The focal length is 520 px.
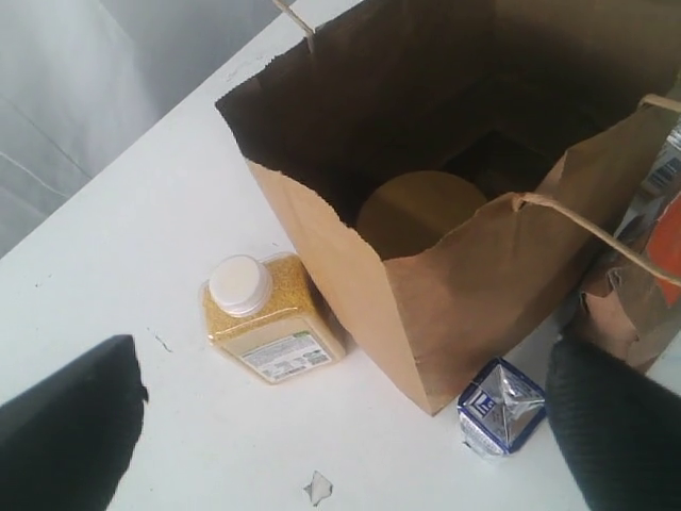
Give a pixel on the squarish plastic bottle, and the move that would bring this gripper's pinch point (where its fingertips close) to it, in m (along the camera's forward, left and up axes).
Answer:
[266, 319], offset (0.256, 0.053, -0.031)

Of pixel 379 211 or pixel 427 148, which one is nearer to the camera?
pixel 379 211

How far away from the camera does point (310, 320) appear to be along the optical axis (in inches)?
15.38

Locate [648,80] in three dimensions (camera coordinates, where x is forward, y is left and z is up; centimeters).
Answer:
(31.6, -18.5, 9.1)

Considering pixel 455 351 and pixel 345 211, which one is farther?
pixel 345 211

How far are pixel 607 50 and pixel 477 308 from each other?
0.18 metres

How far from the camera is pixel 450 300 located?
26.3 cm

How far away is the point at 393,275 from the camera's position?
22.2 cm

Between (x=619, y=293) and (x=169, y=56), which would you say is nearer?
(x=619, y=293)

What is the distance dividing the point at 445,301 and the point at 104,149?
66.6 cm

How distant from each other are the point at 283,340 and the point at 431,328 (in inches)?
6.11

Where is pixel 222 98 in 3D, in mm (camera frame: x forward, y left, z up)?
(288, 63, 73)

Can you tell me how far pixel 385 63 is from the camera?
351mm

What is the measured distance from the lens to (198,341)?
52.7cm

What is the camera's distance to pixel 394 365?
1.223 feet

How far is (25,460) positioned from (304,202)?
0.612 ft

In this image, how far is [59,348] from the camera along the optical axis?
0.56 metres

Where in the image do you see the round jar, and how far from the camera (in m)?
(414, 209), 0.356 m

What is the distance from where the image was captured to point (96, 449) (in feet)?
0.32
